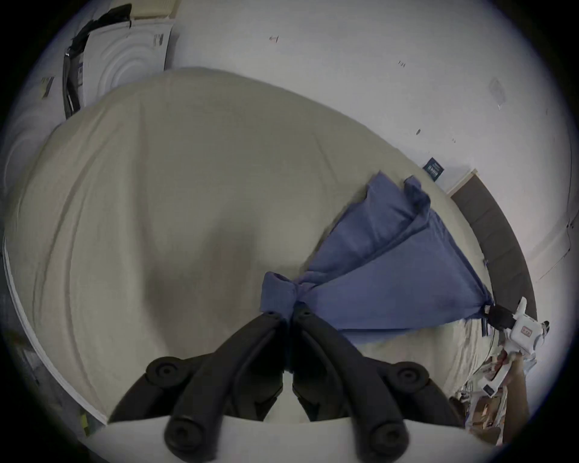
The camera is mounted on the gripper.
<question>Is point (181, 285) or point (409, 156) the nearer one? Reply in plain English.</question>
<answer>Point (181, 285) and point (409, 156) differ in depth, and the closer of them is point (181, 285).</answer>
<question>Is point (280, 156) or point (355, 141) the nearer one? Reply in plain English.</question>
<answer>Point (280, 156) and point (355, 141) differ in depth, and the closer of them is point (280, 156).</answer>
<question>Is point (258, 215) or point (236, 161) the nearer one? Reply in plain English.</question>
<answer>Point (258, 215) and point (236, 161) differ in depth, and the closer of them is point (258, 215).</answer>
